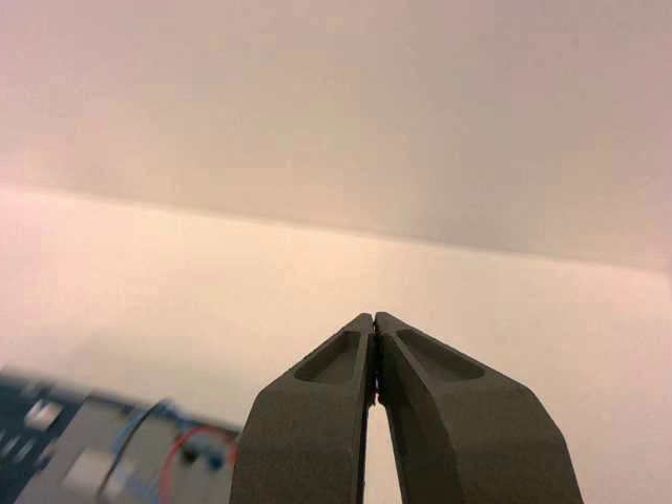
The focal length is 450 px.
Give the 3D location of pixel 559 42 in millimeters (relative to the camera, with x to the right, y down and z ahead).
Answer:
(225, -211, 439)

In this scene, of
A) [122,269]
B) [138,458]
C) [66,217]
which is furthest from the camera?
[66,217]

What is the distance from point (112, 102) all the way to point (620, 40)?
2.004 ft

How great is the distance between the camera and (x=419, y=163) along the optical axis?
560mm

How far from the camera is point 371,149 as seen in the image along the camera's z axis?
1.845ft

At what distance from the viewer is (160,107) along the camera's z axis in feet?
1.956

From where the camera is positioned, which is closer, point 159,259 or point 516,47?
point 516,47

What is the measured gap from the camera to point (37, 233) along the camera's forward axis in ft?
2.312

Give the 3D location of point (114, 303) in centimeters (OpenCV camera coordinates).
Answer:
(-29.0, 6.8, 59.3)

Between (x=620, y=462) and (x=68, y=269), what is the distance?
71.3 centimetres

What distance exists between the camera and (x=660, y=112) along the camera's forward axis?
462 millimetres

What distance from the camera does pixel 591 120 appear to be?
481 millimetres

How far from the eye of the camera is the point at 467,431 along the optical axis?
0.072m

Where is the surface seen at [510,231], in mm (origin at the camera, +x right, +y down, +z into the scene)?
(237, -28, 598)

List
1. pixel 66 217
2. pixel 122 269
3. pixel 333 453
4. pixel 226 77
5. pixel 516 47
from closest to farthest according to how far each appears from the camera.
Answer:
pixel 333 453 < pixel 516 47 < pixel 226 77 < pixel 122 269 < pixel 66 217

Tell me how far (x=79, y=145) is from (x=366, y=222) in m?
0.448

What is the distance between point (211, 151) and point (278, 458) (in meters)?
0.604

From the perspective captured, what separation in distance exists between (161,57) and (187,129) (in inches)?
3.77

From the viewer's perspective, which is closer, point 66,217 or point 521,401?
point 521,401

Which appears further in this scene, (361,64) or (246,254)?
(246,254)

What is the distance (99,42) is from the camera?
0.556 m

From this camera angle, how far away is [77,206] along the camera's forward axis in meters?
0.750

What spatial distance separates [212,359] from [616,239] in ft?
1.753
